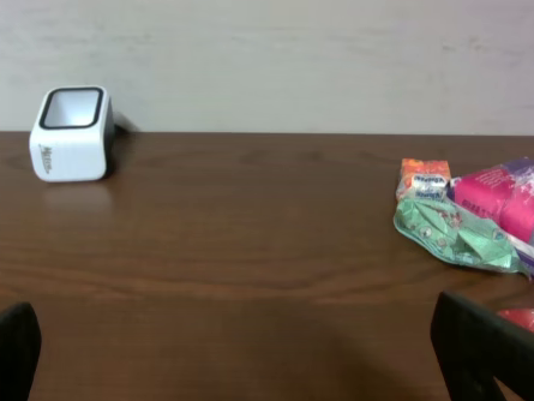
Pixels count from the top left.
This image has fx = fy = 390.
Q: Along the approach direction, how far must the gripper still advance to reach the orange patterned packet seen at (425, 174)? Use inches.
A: Approx. 13.1 inches.
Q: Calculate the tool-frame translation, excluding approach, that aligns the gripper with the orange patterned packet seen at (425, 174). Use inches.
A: Right by 8.6 inches, then down by 3.6 inches.
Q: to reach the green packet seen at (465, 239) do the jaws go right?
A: Yep.
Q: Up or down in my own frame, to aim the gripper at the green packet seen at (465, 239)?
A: Down.
